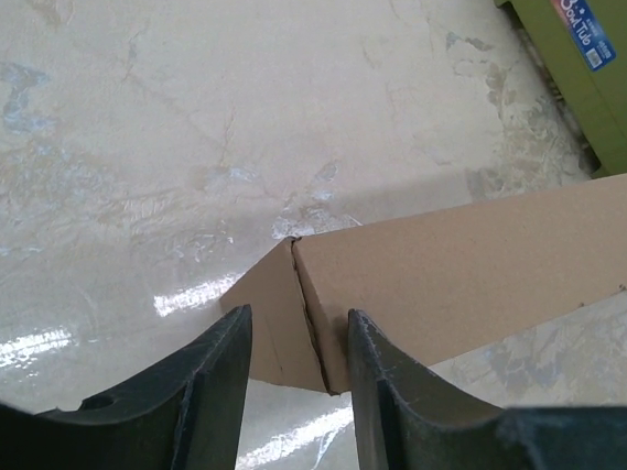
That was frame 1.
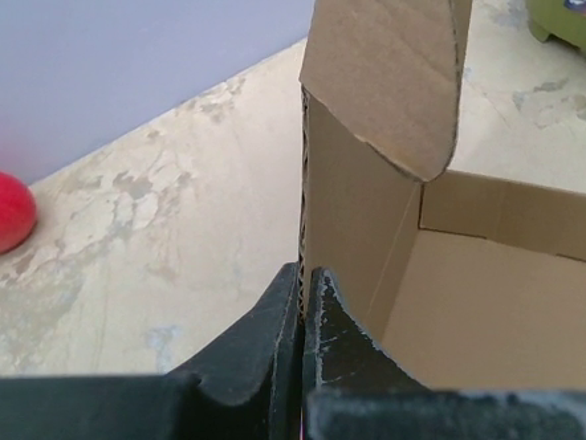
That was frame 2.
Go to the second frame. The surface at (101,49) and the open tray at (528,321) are 45.8 cm apart.
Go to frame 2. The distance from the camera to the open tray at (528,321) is 37.0 cm.
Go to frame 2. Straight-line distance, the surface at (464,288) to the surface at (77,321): 32.7 cm.
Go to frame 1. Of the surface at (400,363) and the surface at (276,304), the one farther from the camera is the surface at (276,304).
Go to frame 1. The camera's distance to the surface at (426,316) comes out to 17.2 cm.
